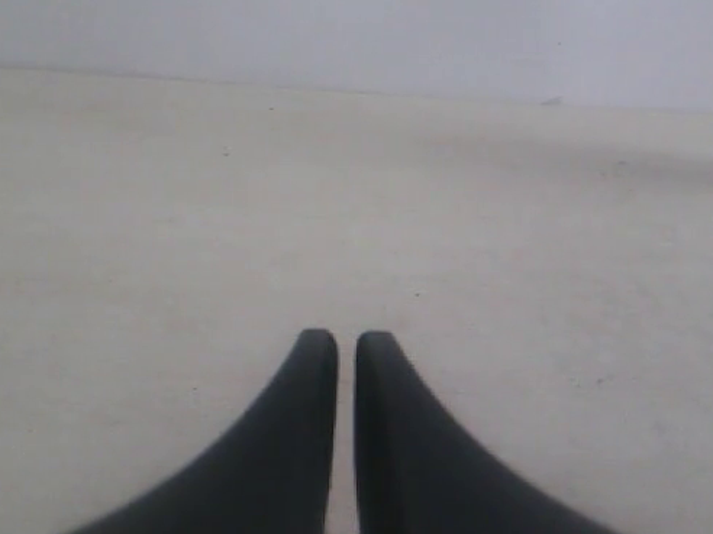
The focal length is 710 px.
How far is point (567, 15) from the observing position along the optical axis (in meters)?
0.661

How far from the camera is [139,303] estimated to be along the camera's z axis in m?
0.406

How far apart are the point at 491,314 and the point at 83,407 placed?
9.21 inches

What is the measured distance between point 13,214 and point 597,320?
0.374 m

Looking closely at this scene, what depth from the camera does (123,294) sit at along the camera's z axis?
0.410 metres

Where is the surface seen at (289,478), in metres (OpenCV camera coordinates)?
(-0.007, 0.021, 0.072)

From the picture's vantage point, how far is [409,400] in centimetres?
9.2

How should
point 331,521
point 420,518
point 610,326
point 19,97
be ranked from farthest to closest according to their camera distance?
point 19,97 > point 610,326 > point 331,521 > point 420,518

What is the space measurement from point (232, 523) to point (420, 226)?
0.454 m

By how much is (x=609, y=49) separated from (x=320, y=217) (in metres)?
0.380

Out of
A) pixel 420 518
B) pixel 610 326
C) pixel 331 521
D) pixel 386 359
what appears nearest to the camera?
pixel 420 518

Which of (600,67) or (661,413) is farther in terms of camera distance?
(600,67)

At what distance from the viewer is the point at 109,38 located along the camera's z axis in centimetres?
62.3

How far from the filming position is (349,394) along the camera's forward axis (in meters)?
0.112

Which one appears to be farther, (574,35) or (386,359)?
(574,35)

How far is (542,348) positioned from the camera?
1.375ft

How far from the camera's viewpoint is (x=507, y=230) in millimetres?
518

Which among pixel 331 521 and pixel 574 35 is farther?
pixel 574 35

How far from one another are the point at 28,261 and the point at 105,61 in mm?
285

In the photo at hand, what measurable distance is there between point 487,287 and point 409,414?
38.0 cm

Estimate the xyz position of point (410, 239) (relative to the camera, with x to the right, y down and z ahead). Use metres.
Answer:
(0.038, -0.019, 0.494)

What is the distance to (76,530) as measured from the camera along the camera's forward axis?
29.5 centimetres

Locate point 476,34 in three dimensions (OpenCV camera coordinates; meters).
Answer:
(0.114, -0.221, 0.665)
